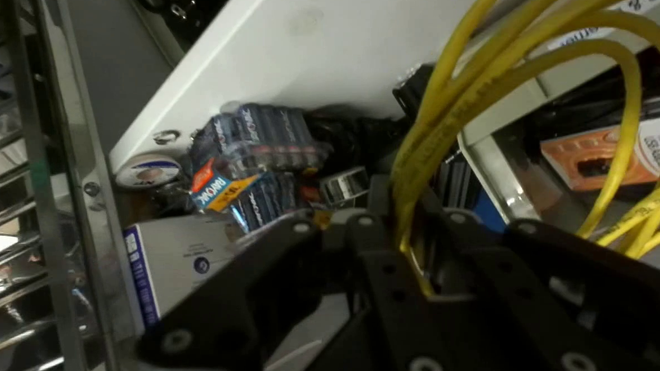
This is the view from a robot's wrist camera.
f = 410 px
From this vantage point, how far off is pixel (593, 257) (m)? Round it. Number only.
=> 0.11
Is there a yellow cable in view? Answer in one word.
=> Yes
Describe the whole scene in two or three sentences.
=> A dark robotic gripper reaches over a cluttered drawer with plastic-wrapped batteries, a roll of tape and a white box with blue print. Yellow cables loop down from the top right across the view. Metal wire shelving is on the left, and another open compartment with an orange package is on the right.
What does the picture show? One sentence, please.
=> A black gripper with yellow cables running past it is over an open drawer holding packs of batteries, a white box and other small items.
